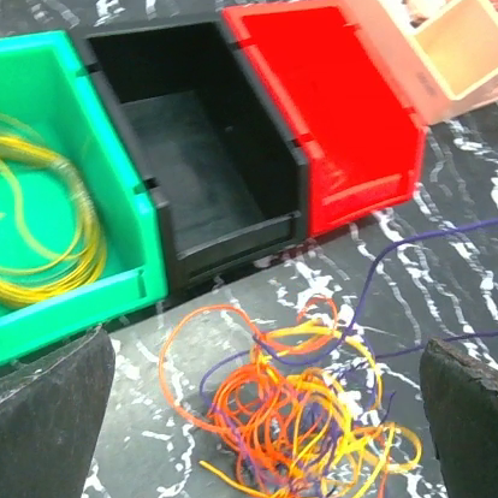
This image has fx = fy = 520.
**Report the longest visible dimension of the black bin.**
Probably 0.182 m.

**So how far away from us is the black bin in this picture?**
0.438 m from the camera.

